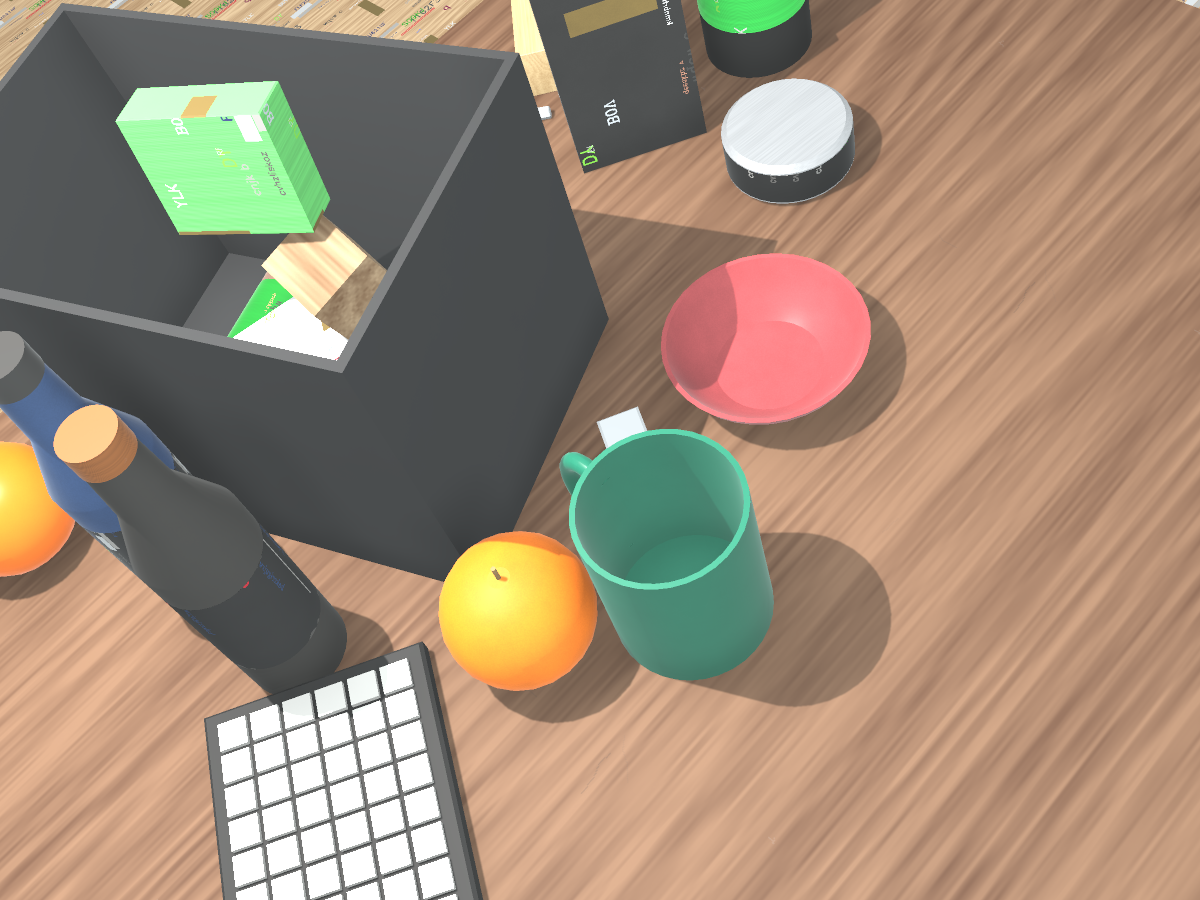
| the block at (327, 275) z distance from camera | 72 cm. |
| the bottle at (206, 556) vs the bowl at (766, 338) nearer | The bottle. |
| estimated depth of the mug at (669, 535) | 74 cm. |
| distance from point (769, 483) to the block at (327, 275) | 27 cm. |
